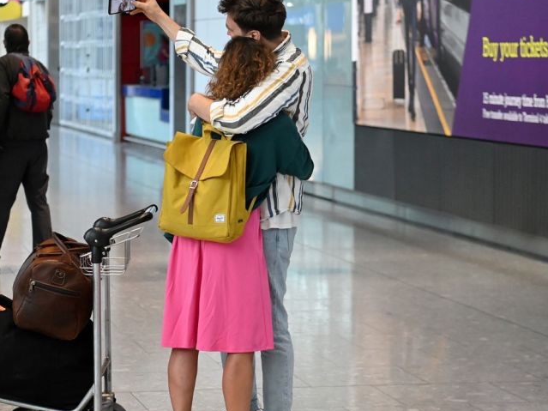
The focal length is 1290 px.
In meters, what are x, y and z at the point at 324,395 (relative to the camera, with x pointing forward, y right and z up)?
(5.61, 0.22, -0.82)

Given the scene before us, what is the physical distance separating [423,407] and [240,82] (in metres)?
1.86

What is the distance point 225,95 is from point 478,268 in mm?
5369

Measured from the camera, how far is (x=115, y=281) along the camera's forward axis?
8.54m

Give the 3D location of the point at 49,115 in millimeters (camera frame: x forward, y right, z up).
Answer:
(8803, -1539, 618)

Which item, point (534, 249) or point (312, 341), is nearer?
point (312, 341)

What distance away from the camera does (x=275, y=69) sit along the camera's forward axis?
433 cm

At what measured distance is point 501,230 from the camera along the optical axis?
1045 centimetres

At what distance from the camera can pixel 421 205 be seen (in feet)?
38.7

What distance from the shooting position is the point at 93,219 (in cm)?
1190

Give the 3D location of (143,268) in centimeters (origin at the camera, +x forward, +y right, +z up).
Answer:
(919, -93, -45)

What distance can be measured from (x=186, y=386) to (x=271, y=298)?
0.42 meters

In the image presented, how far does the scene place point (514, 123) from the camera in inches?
395

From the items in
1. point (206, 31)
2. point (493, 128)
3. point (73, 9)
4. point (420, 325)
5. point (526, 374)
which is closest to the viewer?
point (526, 374)

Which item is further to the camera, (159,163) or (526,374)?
(159,163)

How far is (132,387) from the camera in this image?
5.65 metres

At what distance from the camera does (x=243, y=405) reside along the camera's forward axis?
437cm

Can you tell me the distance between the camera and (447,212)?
1131cm

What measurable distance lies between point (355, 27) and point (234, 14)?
8962 mm

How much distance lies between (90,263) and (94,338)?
0.28m

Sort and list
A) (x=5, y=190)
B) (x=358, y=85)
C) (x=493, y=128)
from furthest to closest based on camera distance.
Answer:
1. (x=358, y=85)
2. (x=493, y=128)
3. (x=5, y=190)

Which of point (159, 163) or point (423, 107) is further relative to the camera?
point (159, 163)

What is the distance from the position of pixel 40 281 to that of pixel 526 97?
20.1 feet
